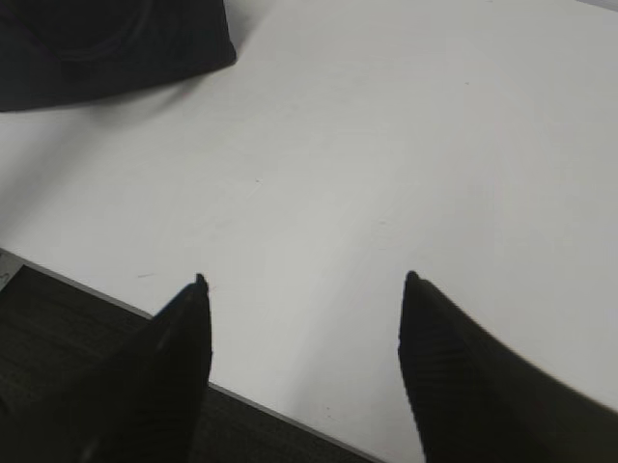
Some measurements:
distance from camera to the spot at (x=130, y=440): 0.067 m
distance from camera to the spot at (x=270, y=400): 0.321 m
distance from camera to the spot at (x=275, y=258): 0.380 m
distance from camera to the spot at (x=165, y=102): 0.469 m
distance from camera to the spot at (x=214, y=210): 0.402 m
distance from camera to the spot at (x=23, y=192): 0.401 m
